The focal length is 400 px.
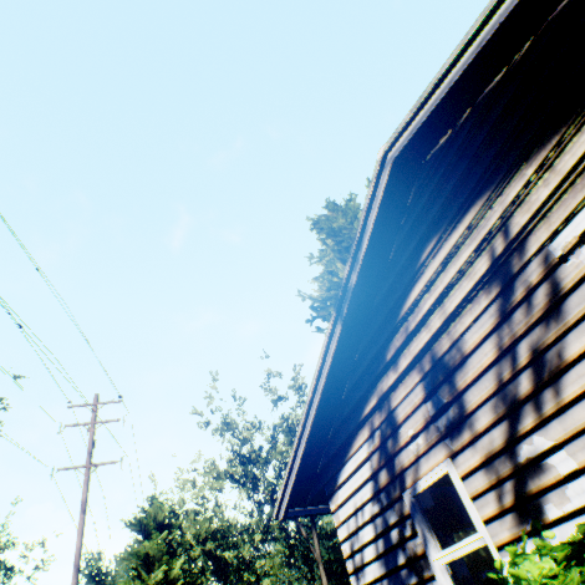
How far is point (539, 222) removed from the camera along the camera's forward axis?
387 centimetres

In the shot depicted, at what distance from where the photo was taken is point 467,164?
4747 millimetres

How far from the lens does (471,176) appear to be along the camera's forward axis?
4680 millimetres

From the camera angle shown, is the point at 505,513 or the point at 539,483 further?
the point at 505,513

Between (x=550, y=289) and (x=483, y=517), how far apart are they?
7.71ft

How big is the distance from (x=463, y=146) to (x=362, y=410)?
3.84m

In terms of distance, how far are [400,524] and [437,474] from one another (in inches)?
42.5

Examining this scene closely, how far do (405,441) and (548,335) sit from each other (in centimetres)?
234

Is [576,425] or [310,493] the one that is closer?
[576,425]

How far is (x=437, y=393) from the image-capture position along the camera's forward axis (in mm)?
4790

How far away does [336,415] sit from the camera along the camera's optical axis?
22.6 ft

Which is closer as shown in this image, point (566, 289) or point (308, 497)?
point (566, 289)

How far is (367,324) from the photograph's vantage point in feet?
20.6

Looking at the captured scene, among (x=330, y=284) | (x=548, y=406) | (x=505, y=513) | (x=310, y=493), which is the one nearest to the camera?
(x=548, y=406)

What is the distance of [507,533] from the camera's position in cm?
379

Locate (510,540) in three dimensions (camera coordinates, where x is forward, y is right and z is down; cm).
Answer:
(375, 205, 234)

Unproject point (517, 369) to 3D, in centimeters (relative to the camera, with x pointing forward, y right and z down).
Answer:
(390, 212, 74)

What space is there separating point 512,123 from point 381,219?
1.81 m

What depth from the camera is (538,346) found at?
3736 mm

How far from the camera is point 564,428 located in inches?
136

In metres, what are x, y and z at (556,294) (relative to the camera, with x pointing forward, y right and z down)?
(3.64, 2.29, 0.03)

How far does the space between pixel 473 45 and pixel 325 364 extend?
431 cm

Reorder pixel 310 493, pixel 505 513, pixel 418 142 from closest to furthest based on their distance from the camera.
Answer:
pixel 505 513, pixel 418 142, pixel 310 493
